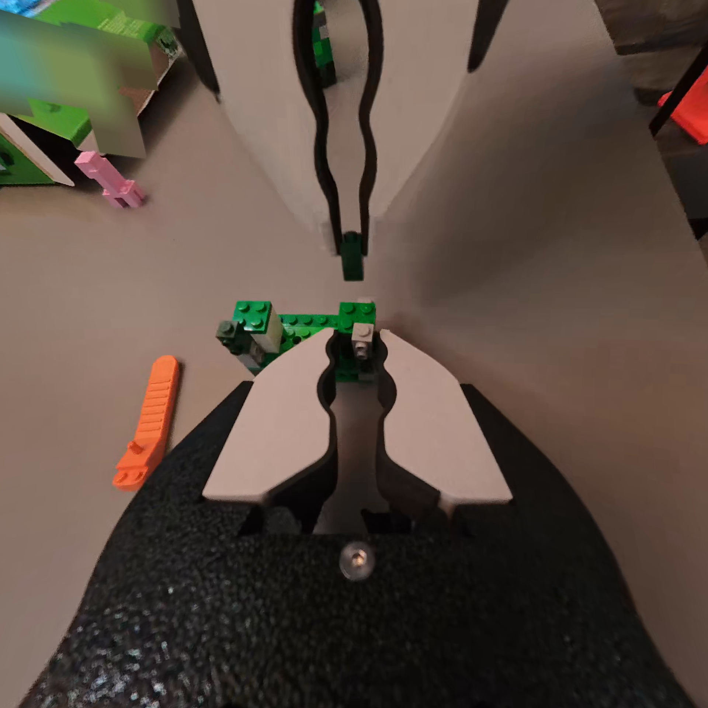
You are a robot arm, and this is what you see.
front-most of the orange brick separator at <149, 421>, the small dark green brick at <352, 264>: The small dark green brick
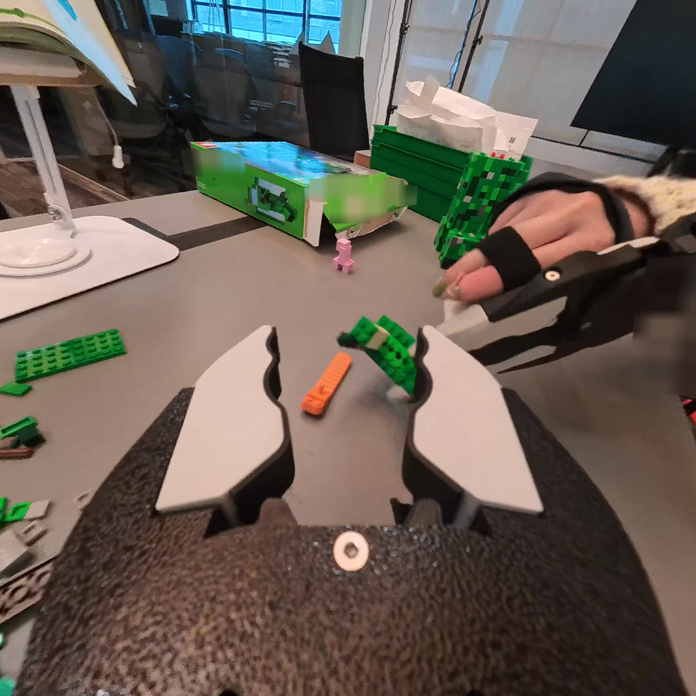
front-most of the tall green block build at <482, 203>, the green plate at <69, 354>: The green plate
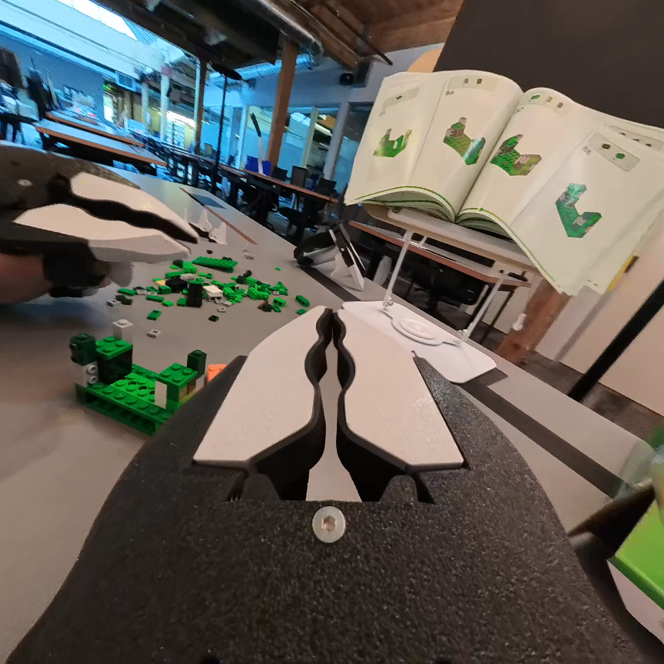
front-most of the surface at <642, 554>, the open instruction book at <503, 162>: The surface at <642, 554>
